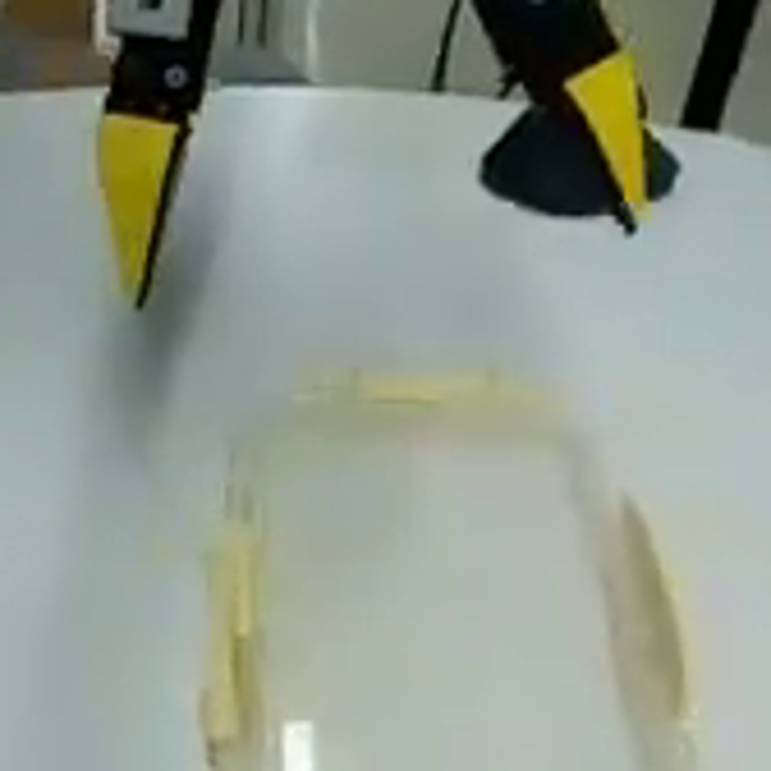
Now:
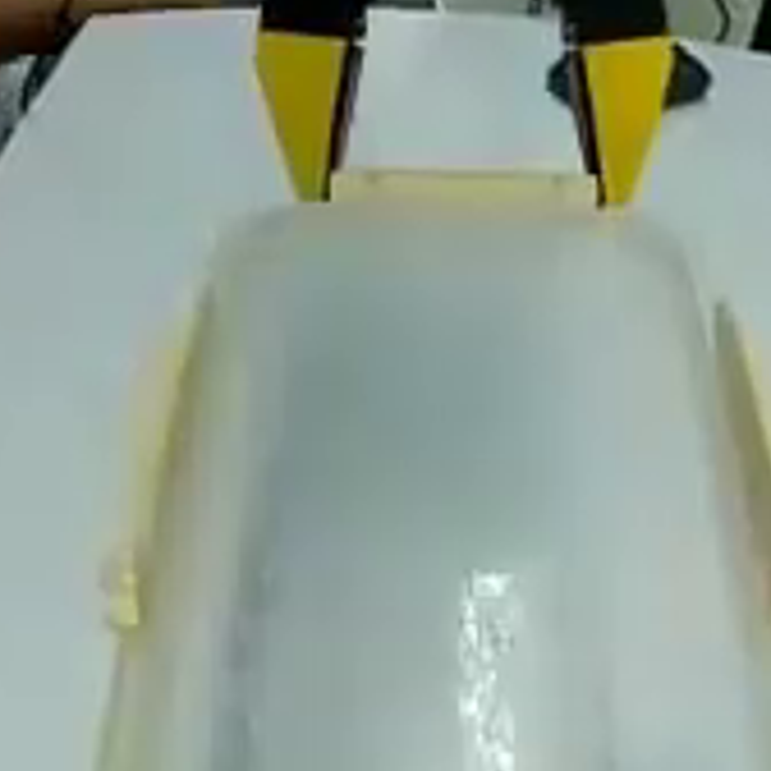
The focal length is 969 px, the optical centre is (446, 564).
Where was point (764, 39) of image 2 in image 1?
[696, 115]
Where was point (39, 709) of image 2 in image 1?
out of view
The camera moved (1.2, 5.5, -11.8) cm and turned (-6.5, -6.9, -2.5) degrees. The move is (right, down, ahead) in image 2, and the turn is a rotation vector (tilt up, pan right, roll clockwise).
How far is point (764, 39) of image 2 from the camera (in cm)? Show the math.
In image 1: (696, 115)
Lens distortion: too large to triangulate
Depth ≈ 80.9 cm
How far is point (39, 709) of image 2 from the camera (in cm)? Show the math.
In image 1: out of view, so can't triangulate
Depth ≈ 27.7 cm
